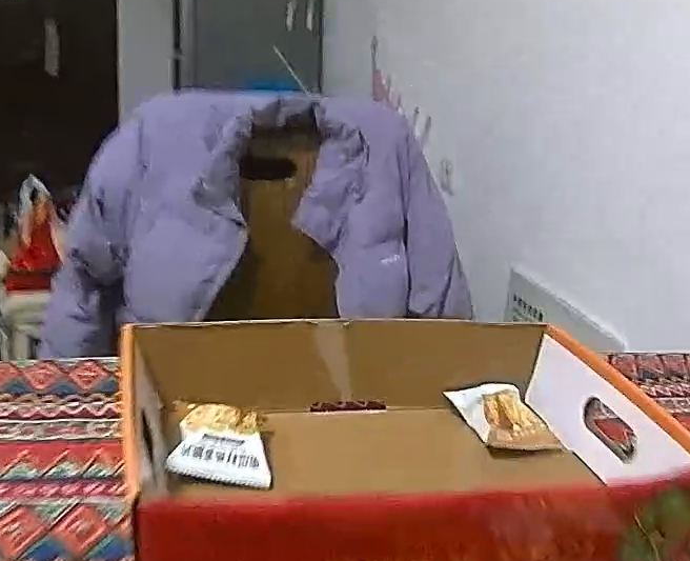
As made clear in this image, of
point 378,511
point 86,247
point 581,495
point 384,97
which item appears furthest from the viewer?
point 384,97

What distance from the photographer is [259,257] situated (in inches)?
49.81

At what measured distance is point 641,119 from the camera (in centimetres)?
125.3

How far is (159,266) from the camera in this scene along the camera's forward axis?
1212 millimetres

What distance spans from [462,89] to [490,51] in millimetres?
179

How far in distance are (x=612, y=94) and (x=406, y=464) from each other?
1.03 metres

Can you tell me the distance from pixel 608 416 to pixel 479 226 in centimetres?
134.3

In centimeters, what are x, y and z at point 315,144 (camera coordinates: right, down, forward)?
(-4.2, -21.8, 125.6)

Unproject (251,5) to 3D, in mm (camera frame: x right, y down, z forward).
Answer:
(-310, -1068, 2913)

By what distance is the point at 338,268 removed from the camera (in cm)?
127.3

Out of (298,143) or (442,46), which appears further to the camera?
(442,46)

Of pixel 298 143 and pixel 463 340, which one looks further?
pixel 298 143

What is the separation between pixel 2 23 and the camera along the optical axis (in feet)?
13.69

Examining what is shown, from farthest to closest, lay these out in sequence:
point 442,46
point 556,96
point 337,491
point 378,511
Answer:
point 442,46, point 556,96, point 337,491, point 378,511

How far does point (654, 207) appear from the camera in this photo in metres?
1.23

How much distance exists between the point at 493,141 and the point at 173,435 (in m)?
1.42

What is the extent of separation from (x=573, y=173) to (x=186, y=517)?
1286mm

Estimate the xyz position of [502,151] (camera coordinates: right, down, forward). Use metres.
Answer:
(0.359, -0.293, 1.734)

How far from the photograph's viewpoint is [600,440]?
1.726ft

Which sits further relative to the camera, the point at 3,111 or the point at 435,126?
the point at 3,111

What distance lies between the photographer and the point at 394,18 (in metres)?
2.31

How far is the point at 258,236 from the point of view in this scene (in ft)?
4.18

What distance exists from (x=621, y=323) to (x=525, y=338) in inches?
31.02
